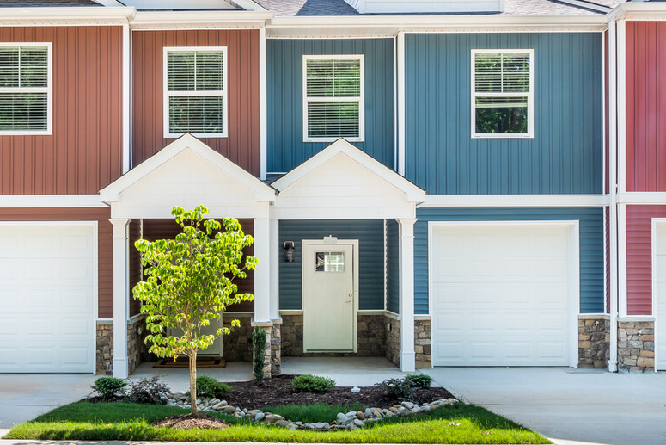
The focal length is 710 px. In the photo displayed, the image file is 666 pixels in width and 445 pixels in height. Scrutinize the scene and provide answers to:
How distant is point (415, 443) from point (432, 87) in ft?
25.0

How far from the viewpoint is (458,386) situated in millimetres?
11036

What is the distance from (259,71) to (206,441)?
738 cm

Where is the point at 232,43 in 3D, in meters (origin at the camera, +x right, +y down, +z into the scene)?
(-1.80, -3.18, 12.55)

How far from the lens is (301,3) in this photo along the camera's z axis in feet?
47.6

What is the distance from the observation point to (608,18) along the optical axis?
13.2 meters

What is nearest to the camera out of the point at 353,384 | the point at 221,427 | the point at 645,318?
the point at 221,427

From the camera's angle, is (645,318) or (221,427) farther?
(645,318)

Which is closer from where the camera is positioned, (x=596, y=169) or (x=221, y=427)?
(x=221, y=427)

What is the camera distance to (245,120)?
12506 millimetres

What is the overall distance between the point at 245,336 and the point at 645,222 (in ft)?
24.2

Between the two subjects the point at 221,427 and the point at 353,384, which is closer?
the point at 221,427

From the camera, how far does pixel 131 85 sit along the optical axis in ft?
40.0

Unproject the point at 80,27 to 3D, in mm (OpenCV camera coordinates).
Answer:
(-4340, -3344, 11857)

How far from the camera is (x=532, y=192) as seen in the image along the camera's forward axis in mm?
13197

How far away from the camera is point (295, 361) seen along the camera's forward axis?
13138mm

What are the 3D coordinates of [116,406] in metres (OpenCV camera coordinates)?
(-2.68, 2.28, 8.46)

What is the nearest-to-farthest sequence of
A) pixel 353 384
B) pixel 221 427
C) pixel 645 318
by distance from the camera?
pixel 221 427, pixel 353 384, pixel 645 318

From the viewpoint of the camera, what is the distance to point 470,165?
43.0ft

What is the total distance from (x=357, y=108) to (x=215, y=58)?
2.82 m

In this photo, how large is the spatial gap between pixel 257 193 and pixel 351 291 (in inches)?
140

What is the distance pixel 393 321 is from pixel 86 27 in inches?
296

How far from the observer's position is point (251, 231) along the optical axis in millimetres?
12711
